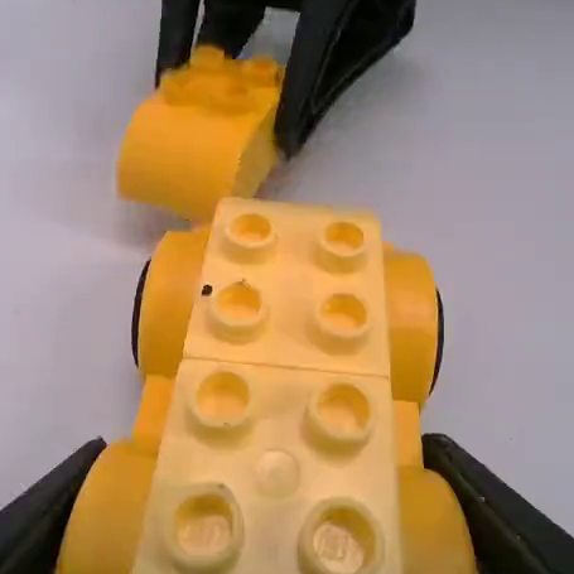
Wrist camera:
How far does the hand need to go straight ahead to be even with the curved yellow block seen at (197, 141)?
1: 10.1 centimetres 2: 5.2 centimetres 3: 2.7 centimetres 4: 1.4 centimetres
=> 2
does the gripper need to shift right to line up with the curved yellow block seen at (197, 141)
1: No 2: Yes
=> 1
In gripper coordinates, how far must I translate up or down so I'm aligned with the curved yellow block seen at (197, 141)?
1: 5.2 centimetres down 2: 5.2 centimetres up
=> 2
